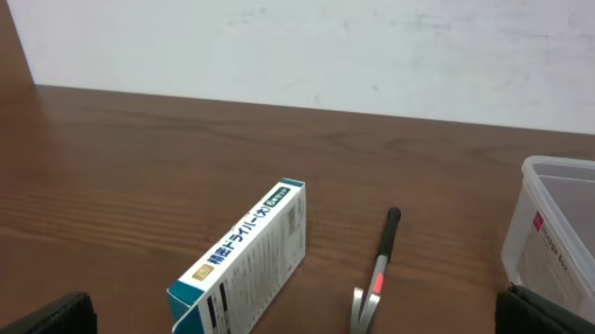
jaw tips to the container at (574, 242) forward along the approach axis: 0.11 m.
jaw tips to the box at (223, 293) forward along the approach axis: 0.10 m.
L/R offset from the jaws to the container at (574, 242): 0.16 m right.
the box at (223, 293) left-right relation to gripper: Left.
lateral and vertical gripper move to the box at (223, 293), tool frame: 0.05 m left and 0.09 m down.
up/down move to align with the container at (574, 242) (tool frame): 0.06 m down.
